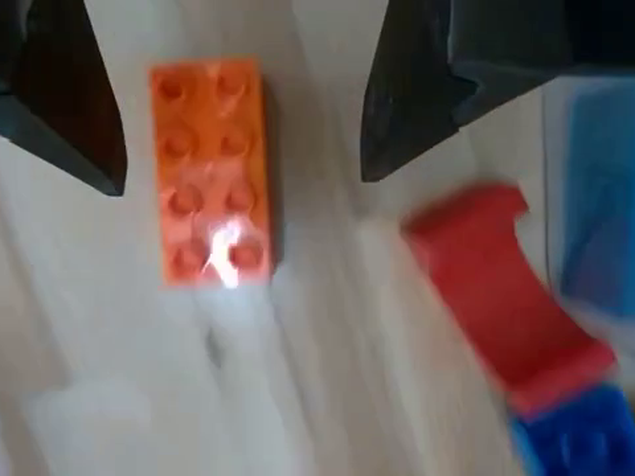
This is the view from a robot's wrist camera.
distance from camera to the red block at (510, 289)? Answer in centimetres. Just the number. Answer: 13.0
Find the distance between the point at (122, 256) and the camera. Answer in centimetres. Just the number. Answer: 14.3
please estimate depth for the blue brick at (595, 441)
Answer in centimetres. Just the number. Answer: 13.3
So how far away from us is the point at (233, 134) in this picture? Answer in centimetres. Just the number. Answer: 11.7
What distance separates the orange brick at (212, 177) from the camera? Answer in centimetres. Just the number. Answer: 11.8
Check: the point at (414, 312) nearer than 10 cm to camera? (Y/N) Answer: N
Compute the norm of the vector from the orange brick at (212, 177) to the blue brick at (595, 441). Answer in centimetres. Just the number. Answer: 13.9
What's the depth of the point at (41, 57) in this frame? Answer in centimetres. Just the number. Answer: 7.3
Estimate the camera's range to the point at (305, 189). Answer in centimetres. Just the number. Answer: 14.3
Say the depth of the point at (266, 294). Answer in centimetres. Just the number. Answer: 14.6
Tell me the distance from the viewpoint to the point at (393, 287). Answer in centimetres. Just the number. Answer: 14.8
